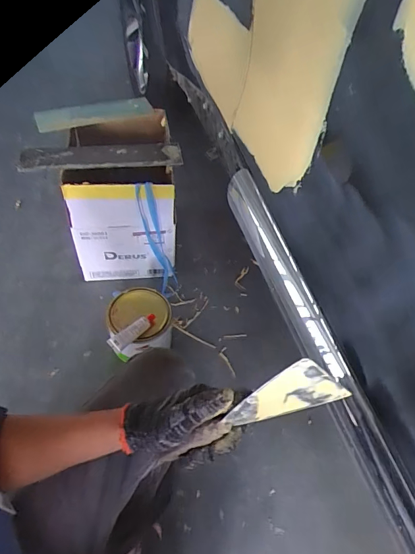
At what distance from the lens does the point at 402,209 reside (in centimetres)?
36.8

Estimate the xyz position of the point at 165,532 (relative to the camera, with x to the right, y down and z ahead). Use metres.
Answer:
(-0.088, 0.535, 0.798)

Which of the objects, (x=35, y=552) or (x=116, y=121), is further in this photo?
(x=116, y=121)

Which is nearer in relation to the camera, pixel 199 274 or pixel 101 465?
pixel 101 465

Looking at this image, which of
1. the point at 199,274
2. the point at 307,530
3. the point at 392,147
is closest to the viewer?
the point at 392,147

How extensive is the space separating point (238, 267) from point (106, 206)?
48.8 cm

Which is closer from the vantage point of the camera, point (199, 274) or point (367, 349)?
point (367, 349)

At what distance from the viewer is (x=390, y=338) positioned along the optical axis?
0.414m

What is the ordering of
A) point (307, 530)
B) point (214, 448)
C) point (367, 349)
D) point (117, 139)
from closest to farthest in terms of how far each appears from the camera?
point (214, 448)
point (367, 349)
point (307, 530)
point (117, 139)

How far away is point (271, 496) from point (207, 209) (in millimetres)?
960

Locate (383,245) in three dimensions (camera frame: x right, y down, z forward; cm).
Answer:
(18.8, -3.4, 40.7)

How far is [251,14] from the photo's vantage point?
609 millimetres

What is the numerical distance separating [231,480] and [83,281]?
0.692m

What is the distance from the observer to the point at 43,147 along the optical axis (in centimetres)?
97.8

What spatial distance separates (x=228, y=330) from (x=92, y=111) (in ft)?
2.537

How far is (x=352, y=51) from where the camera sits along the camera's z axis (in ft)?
1.247

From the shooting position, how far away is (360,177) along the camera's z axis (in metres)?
0.422

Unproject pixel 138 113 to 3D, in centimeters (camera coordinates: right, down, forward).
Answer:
(-19.8, -47.1, 109.7)

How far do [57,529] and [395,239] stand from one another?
0.549 meters

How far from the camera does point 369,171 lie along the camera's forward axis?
1.325 feet

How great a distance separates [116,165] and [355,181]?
68.4cm

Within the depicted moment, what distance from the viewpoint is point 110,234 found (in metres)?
1.022

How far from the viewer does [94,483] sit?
525mm
